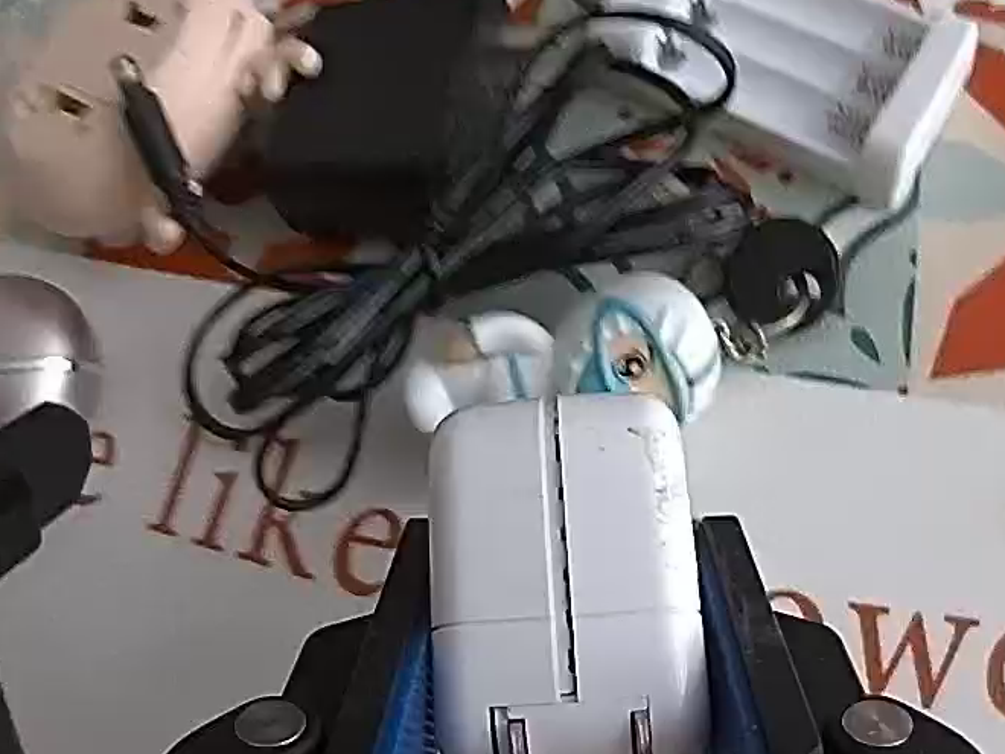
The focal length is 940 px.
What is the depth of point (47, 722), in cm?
15.2
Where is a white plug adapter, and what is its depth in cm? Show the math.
Location: (565, 597)
Opposite edges: (430, 597), (700, 584)
Span in pixels = sqrt((700 - 430)^2 + (597 - 584)^2) = 270 px
Actual span: about 2.8 cm
Distance = focal length * actual span / span in pixels = 940 * 2.8 / 270 = 9.7 cm
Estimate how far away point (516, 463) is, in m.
0.099
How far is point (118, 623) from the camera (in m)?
0.160
